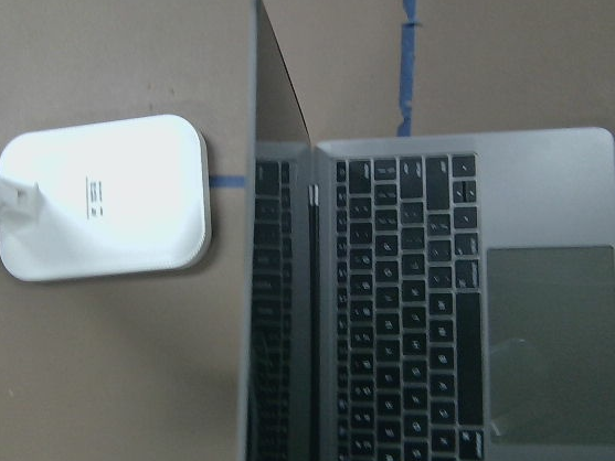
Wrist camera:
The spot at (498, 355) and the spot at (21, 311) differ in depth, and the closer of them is the spot at (498, 355).
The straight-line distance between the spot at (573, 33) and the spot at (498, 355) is 23 centimetres.
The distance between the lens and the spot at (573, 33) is 36 centimetres.
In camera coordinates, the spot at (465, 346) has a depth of 35 centimetres.
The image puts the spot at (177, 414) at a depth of 38 centimetres.
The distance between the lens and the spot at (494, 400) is 34 centimetres.
